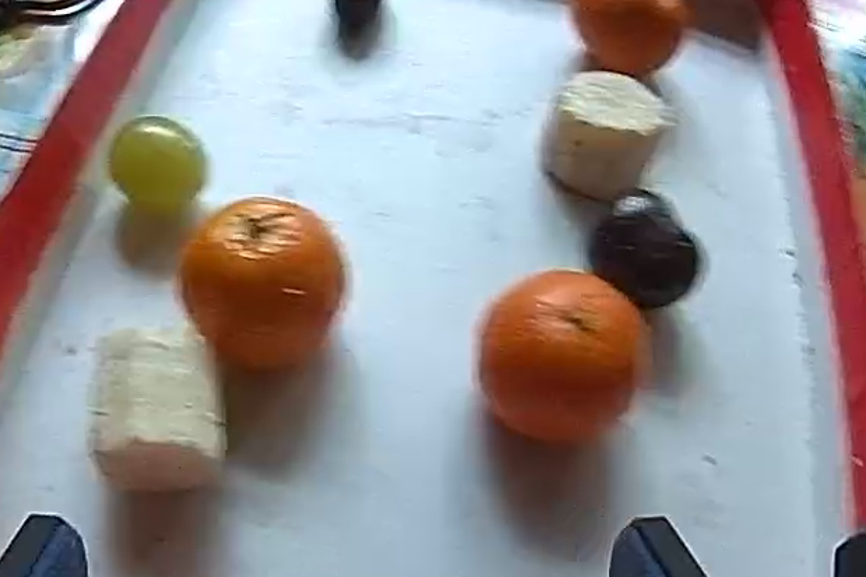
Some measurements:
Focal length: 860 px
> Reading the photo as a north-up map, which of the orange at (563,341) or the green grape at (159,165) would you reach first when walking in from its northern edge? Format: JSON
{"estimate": "the green grape"}
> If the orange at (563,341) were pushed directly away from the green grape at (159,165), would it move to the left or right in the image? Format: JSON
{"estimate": "right"}
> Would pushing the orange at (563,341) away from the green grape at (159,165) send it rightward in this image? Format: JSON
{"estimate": "yes"}
